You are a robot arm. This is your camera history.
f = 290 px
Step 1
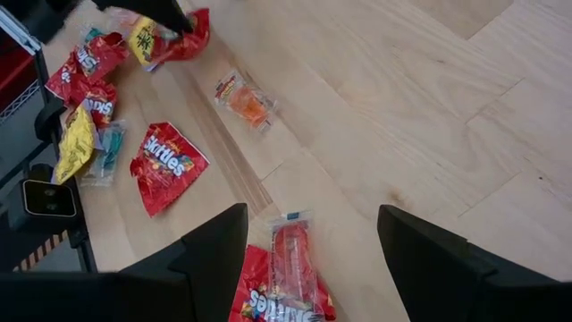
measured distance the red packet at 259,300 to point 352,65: 19.4 cm
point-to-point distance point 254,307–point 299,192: 8.7 cm
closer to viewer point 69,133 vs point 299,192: point 299,192
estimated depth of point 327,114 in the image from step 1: 23.4 cm
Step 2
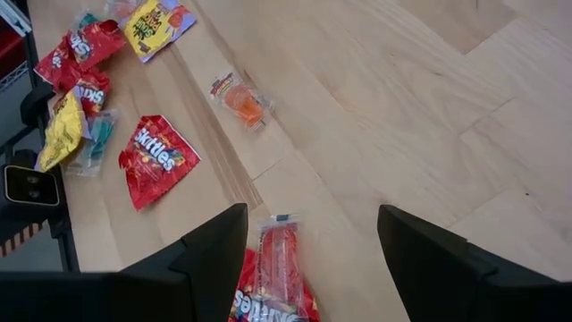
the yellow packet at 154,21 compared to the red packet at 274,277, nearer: the red packet
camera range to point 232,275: 8.5 cm
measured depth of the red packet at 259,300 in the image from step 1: 20.1 cm
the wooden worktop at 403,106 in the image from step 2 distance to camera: 21.5 cm
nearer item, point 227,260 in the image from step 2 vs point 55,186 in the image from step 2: point 227,260 in the image from step 2
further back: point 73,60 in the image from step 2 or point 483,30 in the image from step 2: point 73,60 in the image from step 2
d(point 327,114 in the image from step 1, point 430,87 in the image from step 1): 7.7 cm
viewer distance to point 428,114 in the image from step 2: 20.7 cm
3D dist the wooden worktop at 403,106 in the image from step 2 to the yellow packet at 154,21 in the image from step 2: 29.5 cm
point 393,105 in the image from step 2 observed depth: 21.8 cm
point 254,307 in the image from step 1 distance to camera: 20.1 cm
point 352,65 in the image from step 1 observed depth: 23.8 cm
